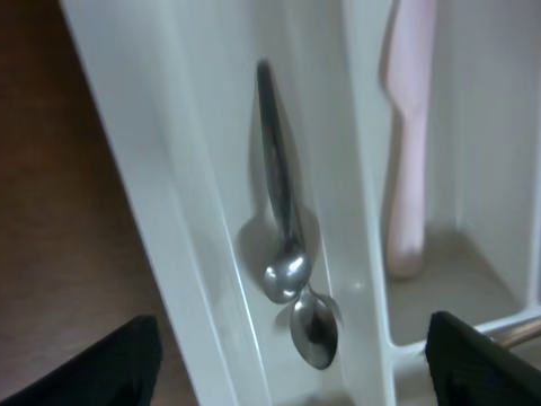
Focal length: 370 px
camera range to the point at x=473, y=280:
20 cm
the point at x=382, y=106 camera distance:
19 cm
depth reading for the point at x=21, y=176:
18 cm
